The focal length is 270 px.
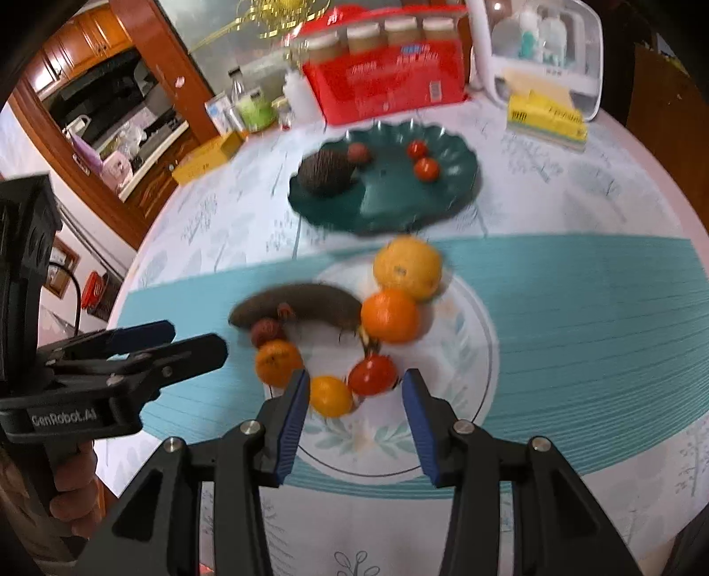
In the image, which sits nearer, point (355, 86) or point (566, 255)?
point (566, 255)

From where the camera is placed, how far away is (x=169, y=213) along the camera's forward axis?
499mm

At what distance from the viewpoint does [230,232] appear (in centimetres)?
36.3

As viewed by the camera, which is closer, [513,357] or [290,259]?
[513,357]

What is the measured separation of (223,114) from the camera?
20.27 inches

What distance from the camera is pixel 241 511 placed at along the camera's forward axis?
0.145 feet

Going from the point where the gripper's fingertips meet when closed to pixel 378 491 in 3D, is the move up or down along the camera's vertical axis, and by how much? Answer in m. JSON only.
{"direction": "down", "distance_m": 0.101}

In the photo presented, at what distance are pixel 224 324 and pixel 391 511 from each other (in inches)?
9.84

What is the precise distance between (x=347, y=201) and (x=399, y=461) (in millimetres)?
279

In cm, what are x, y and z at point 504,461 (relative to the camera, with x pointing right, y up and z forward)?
(4.4, -4.7, 6.2)

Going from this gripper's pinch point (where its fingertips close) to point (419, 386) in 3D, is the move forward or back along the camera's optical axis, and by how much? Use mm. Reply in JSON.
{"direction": "back", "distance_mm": 26}

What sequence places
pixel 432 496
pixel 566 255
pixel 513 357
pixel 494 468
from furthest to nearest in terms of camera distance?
pixel 566 255 > pixel 513 357 > pixel 432 496 > pixel 494 468

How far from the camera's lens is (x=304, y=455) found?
0.193 meters

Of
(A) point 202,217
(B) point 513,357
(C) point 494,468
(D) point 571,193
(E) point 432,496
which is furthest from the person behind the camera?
(A) point 202,217

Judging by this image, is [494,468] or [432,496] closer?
[494,468]

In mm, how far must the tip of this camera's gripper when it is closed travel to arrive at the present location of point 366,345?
84

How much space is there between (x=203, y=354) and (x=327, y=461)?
0.131 m

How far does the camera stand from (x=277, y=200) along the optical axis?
0.365 m

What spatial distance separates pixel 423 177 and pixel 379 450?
283 millimetres

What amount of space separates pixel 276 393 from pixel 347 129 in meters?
0.456

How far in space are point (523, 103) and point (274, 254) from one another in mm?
435

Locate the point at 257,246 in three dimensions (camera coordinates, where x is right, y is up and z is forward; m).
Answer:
(-0.126, 0.075, 0.325)

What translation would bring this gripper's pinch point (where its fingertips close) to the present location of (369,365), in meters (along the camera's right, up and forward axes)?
(0.009, -0.006, 0.058)

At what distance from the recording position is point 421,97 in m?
0.381

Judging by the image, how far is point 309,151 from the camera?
0.416 meters

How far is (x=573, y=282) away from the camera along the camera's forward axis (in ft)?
0.629

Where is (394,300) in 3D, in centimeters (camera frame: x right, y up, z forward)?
(2.7, 0.3, 19.0)
